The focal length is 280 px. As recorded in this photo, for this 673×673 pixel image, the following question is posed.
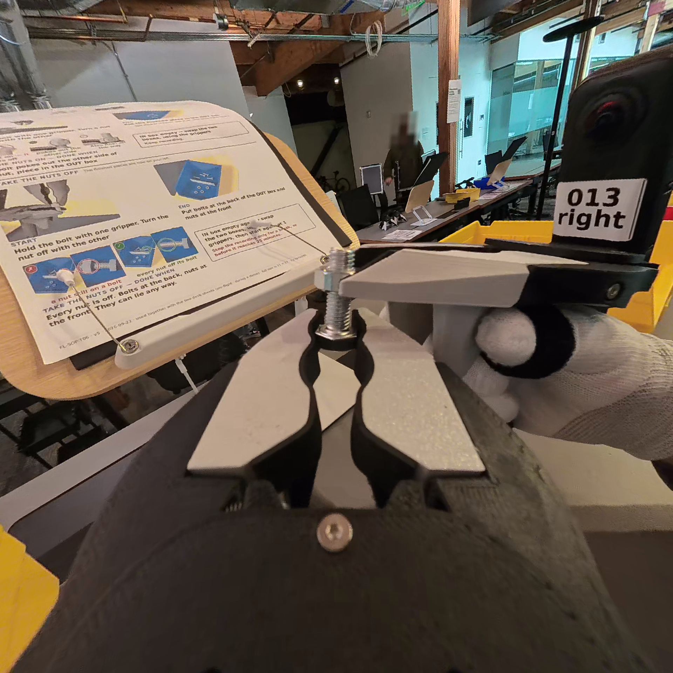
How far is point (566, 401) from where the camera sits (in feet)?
0.50

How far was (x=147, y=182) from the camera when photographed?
28.8 cm

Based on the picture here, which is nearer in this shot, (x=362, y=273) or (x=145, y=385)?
(x=362, y=273)

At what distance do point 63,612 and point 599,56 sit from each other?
26.989ft

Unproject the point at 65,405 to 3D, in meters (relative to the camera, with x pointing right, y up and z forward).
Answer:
(-1.697, -0.433, 1.765)

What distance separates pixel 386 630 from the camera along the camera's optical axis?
1.54 inches

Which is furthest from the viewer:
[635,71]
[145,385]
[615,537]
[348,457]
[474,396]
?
[145,385]

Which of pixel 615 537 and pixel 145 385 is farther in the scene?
pixel 145 385

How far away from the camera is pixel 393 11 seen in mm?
4685

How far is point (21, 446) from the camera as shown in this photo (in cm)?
152.7

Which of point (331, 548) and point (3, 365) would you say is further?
point (3, 365)

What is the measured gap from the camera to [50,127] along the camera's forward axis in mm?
299

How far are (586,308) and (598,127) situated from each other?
0.09 m

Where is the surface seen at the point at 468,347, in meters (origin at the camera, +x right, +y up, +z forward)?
(0.058, -0.005, 0.124)

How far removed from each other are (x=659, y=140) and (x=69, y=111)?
0.53 meters

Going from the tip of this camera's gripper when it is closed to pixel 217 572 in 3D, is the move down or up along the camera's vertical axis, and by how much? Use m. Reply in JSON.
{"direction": "down", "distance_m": 0.047}

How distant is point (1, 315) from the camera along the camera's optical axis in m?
0.21

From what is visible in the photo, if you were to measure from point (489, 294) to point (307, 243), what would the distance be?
23.2 centimetres

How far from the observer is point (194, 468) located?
63 millimetres

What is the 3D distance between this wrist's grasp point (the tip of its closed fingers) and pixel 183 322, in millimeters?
152

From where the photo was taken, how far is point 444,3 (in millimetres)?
3177

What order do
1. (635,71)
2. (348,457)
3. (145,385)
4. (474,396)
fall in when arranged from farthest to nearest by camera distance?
(145,385)
(348,457)
(635,71)
(474,396)

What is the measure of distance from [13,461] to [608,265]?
3.31m

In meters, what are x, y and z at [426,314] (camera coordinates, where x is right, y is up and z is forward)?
(0.050, 0.012, 0.155)

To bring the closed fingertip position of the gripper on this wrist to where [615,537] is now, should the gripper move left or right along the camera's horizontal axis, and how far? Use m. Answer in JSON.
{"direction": "right", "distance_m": 0.199}

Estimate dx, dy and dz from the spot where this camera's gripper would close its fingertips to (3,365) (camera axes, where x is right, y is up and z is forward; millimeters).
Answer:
(-239, -31, 59)

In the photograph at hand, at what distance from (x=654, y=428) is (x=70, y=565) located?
461 millimetres
